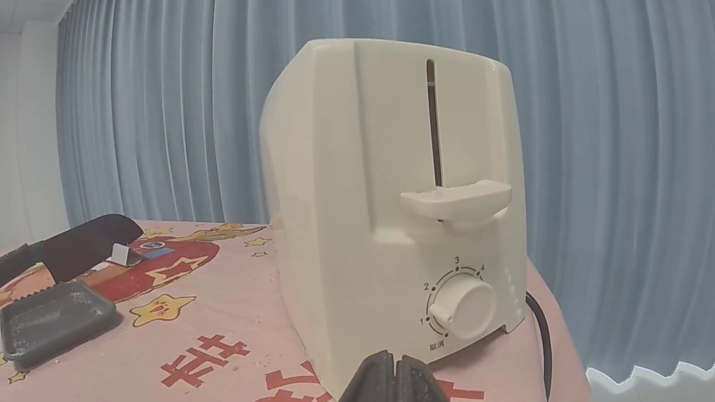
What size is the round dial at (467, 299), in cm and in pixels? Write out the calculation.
Actual size ≈ 2.6 cm
Edges: (449, 332), (479, 279)
Size in the image = √((479 − 449)² + (332 − 279)²) = 61 px
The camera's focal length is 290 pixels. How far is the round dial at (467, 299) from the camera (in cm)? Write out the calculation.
Distance from the camera = focal length × actual size ÷ size in the image = 290 × 2.6 ÷ 61 = 12.4 cm
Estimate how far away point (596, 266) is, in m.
0.819
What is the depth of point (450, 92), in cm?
13.2
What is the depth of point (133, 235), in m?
0.356
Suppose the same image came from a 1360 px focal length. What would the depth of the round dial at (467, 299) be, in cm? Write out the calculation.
Distance from the camera = focal length × actual size ÷ size in the image = 1360 × 2.6 ÷ 61 = 58.0 cm
